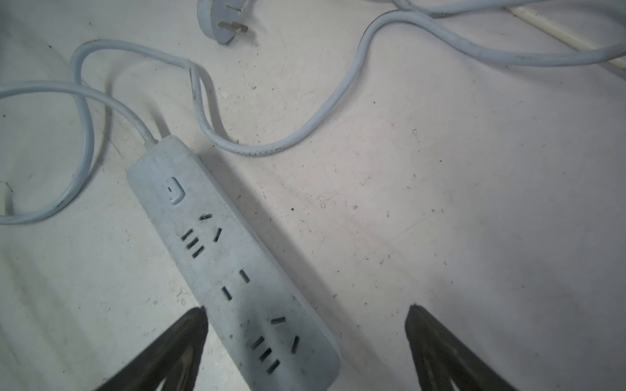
Q: If a printed copy of the photo were rotated by 180 degrees twice, where would the plug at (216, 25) be, right or left?
a. right b. left
A: b
Q: Which edge of the image, right or left, is the plug closer to than the gripper is?
a. right b. left
A: b
Q: Switching sharp focus from the power strip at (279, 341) to the plug, should the focus distance move farther or nearer?
a. farther b. nearer
A: a
